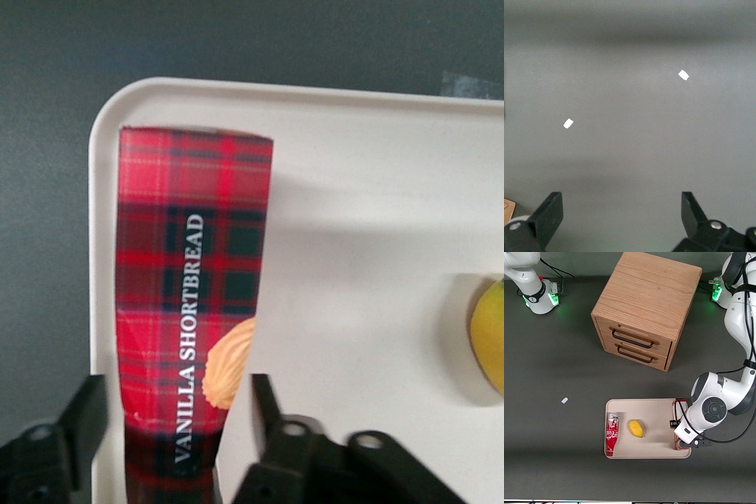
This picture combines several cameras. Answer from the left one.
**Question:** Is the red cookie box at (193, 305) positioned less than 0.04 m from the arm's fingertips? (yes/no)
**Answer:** no

